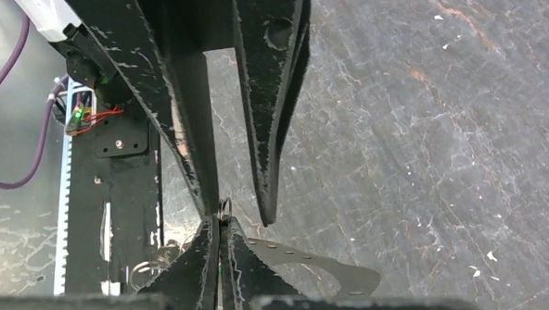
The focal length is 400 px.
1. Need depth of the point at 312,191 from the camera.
That's 0.472 meters.
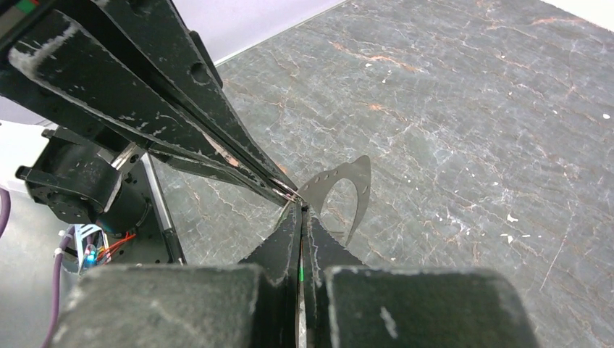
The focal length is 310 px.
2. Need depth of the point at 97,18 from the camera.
That's 0.104 meters.
